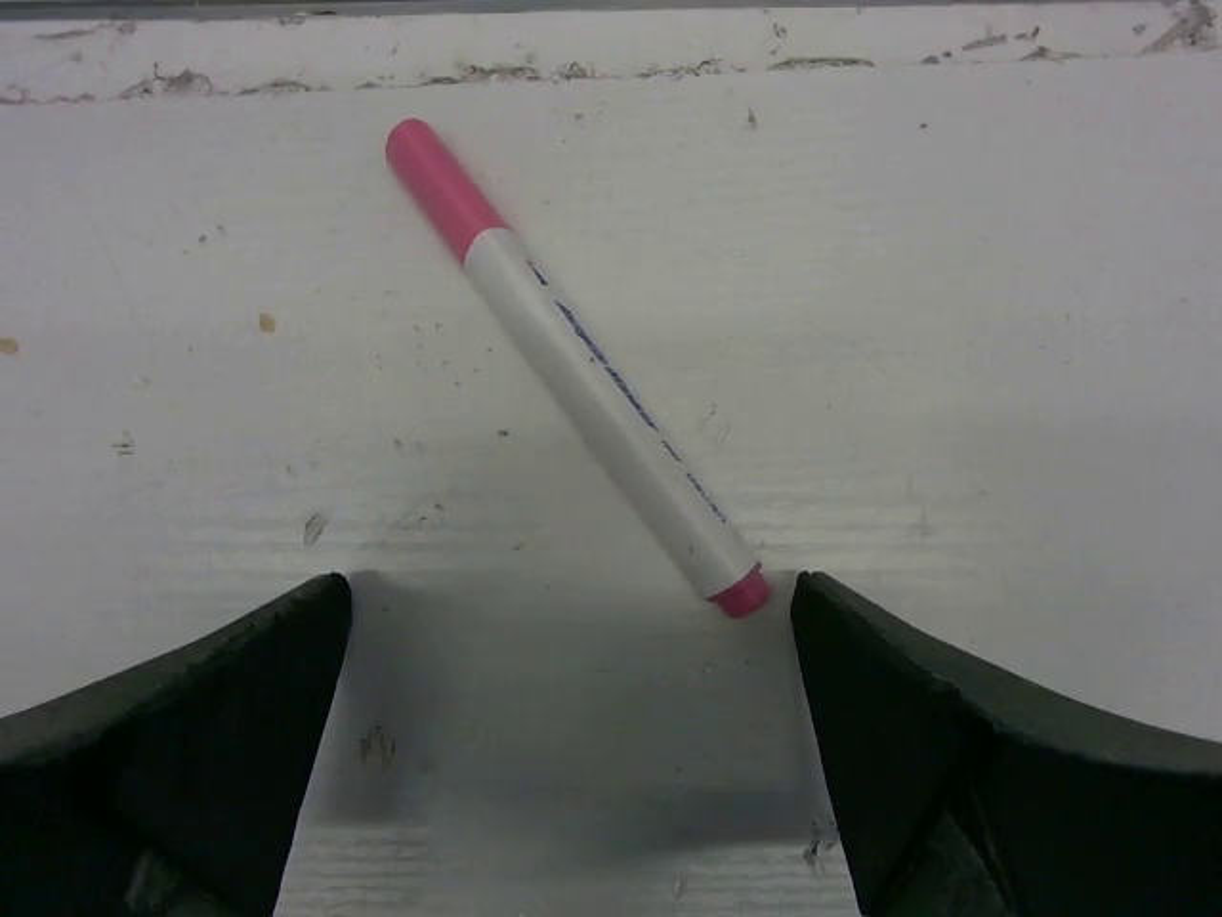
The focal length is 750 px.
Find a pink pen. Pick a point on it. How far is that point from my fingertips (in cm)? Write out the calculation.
Where the fingertips would meet: pixel (581, 587), depth: about 14.8 cm
Pink pen: pixel (531, 310), depth: about 15.2 cm
Ahead = object depth - fingertip depth = 15.2 - 14.8 = 0.4 cm
Right of the fingertips: about -1.0 cm
Down from the fingertips: about -5.6 cm
Straight-line distance = sqrt(ahead^2 + right^2 + down^2) = sqrt(0.4^2 + (-1.0)^2 + (-5.6)^2) = 5.7 cm
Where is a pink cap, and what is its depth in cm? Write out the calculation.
Location: (426, 167)
Opposite edges: (419, 201), (463, 168)
Span in the image = sqrt((463 - 419)^2 + (201 - 168)^2) = 55 px
Real span: about 1.2 cm
Depth = focal length * real span / span in the image = 750 * 1.2 / 55 = 16.4 cm
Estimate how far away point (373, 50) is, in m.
0.165
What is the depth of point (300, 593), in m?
0.129
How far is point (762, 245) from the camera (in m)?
0.161
